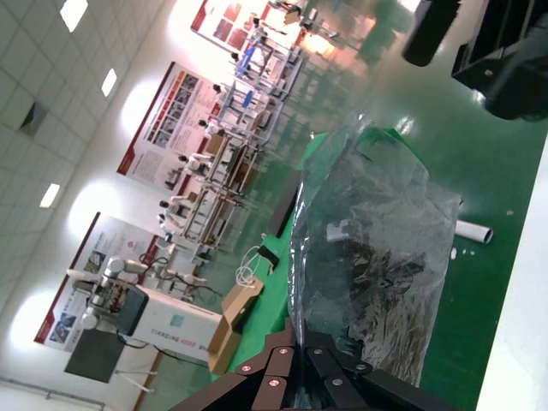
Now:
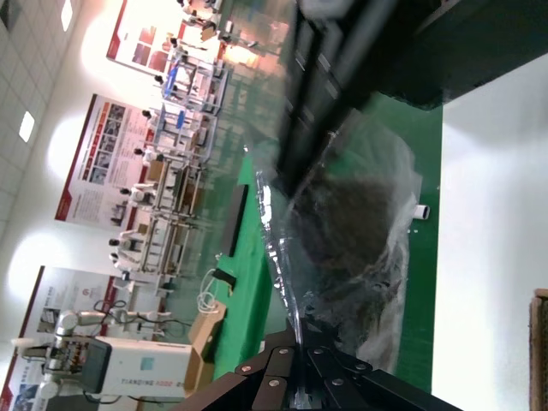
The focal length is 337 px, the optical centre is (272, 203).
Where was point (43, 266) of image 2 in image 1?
[99, 212]
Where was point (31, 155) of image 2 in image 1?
[107, 109]
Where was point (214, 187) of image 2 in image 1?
[267, 171]
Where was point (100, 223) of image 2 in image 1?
[155, 183]
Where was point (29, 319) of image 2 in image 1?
[79, 257]
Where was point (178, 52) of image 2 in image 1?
[258, 33]
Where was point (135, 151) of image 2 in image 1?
[199, 122]
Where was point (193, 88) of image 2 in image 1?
[265, 70]
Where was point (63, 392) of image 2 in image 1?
[100, 327]
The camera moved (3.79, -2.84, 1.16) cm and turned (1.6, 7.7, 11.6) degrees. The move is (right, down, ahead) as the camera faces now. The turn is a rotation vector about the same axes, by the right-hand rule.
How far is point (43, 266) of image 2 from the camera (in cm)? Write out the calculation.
In image 1: (99, 212)
Lens distortion: small
Without the rotation = (99, 212) rotated by (-1.6, -7.7, -11.6) degrees = (44, 265)
Disparity in x = 44 - 43 = 1 px, too small to triangulate
Estimated depth ≈ 826.9 cm
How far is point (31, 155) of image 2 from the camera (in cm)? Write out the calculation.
In image 1: (107, 109)
Lens distortion: small
Without the rotation = (107, 109) rotated by (-1.6, -7.7, -11.6) degrees = (32, 154)
Disparity in x = 32 - 31 = 1 px, too small to triangulate
Estimated depth ≈ 823.8 cm
